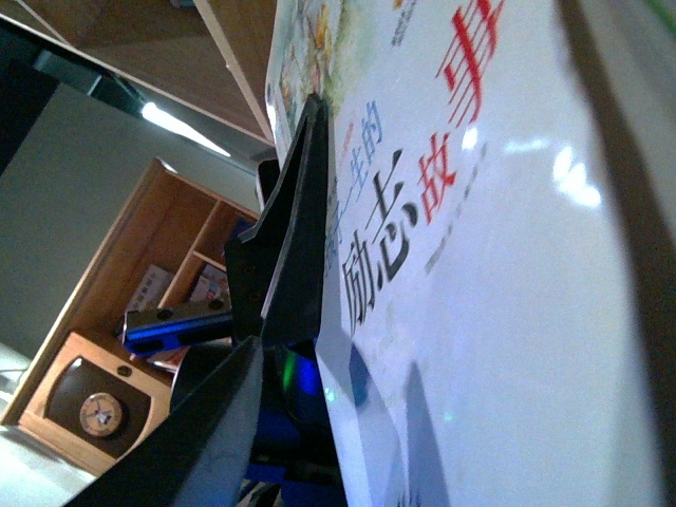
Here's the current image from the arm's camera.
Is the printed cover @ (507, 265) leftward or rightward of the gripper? right
